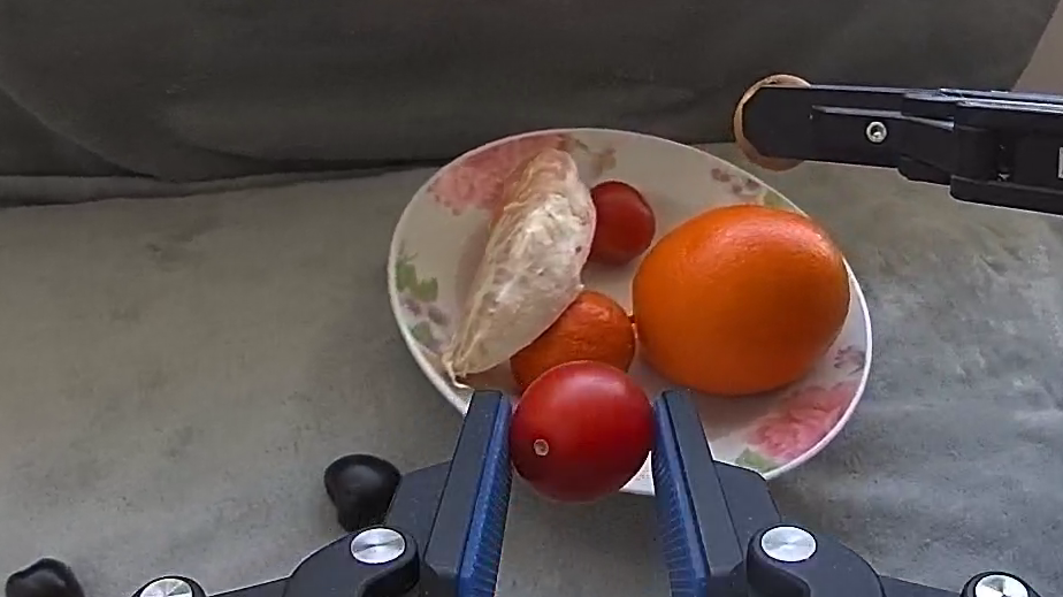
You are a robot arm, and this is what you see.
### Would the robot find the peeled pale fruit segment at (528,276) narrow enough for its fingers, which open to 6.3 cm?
yes

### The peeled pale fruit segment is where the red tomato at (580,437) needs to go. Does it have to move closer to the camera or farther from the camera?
farther

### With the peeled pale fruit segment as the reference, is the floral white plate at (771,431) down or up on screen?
down

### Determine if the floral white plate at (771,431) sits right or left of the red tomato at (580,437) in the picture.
right

